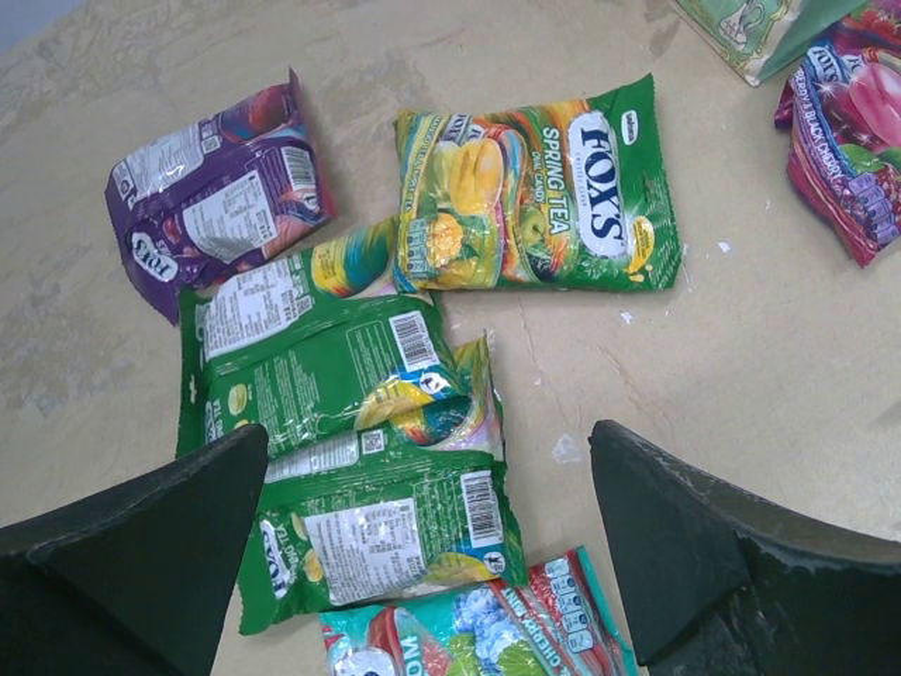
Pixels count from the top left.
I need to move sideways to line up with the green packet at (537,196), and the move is 55 millimetres right.
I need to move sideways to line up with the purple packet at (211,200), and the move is 150 millimetres left.
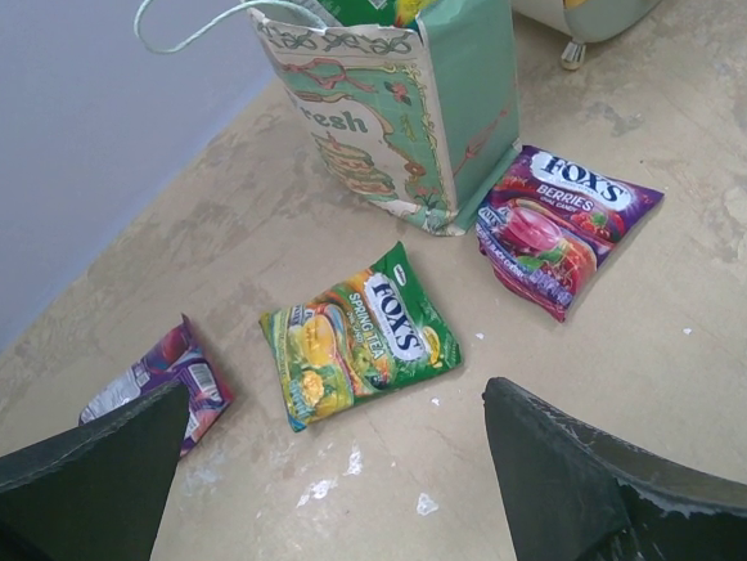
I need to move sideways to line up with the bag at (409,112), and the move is 44 millimetres right.
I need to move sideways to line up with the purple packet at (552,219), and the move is 178 millimetres right.
